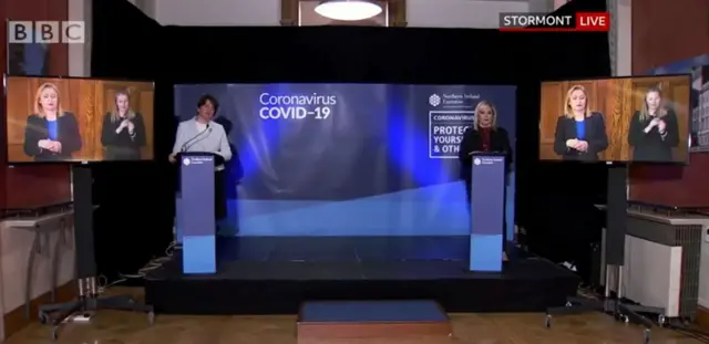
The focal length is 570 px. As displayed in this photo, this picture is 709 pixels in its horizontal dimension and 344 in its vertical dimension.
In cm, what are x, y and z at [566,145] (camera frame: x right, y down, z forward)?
(158, -20, 423)

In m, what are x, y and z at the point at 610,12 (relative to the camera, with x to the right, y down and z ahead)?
(2.30, -1.43, 5.11)

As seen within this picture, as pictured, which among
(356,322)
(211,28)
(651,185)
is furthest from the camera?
(211,28)

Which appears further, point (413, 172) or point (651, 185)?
point (413, 172)

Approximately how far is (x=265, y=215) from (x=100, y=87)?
238 cm

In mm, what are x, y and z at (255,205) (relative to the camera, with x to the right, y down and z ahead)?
(-1046, 350, 6008)

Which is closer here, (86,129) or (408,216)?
(86,129)

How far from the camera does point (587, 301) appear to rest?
4188 mm

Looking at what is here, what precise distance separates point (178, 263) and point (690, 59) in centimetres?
434

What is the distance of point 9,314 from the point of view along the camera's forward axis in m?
3.87

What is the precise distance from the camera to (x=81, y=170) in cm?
409

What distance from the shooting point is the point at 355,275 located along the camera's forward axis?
14.2ft

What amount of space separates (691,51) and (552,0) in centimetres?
207

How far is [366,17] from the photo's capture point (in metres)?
5.36

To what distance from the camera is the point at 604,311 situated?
4230mm

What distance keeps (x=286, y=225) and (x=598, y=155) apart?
3.21 m

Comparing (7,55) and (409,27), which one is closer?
(7,55)

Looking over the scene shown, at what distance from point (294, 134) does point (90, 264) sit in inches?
99.2

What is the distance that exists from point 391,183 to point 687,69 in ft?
9.42

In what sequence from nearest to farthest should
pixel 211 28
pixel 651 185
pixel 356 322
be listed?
1. pixel 356 322
2. pixel 651 185
3. pixel 211 28

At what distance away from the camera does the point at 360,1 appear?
502cm

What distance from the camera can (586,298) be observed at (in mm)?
4469

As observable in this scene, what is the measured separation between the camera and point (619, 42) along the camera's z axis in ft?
16.5
